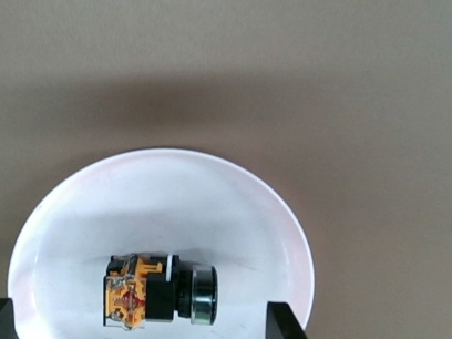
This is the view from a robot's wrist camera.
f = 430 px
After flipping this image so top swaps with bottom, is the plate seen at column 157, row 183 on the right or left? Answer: Left.
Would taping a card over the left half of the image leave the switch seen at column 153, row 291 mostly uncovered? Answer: No.
